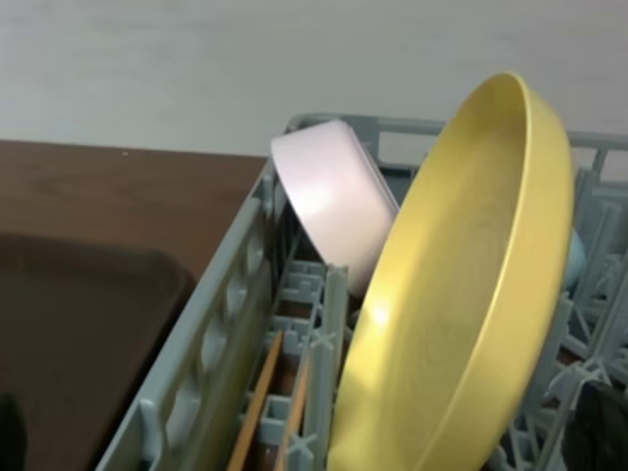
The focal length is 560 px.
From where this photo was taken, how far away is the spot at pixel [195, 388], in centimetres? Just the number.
23.2
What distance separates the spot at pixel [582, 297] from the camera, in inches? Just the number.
15.1
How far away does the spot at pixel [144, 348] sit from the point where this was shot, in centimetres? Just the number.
34.7
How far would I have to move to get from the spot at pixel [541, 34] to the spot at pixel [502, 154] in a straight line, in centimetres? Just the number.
34.5
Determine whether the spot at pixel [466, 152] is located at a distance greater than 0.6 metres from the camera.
No
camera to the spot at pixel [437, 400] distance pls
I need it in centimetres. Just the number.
23.3
